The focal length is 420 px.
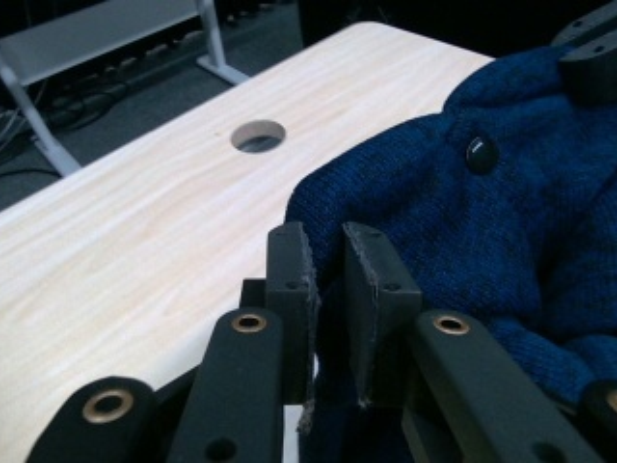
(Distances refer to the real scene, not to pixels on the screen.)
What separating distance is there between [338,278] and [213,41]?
1819mm

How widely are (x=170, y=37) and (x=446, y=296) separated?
2.191m

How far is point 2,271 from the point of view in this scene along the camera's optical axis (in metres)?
0.287

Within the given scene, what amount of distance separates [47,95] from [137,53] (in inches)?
17.80

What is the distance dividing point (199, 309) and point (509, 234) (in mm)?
195

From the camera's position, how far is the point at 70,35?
1.351 metres

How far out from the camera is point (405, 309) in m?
0.073

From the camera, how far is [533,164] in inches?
5.67

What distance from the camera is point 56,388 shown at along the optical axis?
22.9 cm

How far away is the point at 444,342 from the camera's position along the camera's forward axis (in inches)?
2.56

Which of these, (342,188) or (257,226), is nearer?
(342,188)

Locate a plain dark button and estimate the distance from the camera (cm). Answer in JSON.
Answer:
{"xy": [482, 153], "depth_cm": 12.7}

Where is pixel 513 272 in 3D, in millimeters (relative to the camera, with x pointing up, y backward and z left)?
(-11, -111, -53)

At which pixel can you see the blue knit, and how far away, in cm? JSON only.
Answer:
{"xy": [544, 222], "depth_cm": 14.2}

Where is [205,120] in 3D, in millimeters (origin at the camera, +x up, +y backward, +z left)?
(107, -398, 100)

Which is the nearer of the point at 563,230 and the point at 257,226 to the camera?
the point at 563,230

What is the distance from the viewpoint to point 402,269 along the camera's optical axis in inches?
3.09

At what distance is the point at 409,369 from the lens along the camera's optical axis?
0.071m

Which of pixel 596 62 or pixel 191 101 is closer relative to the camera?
pixel 596 62
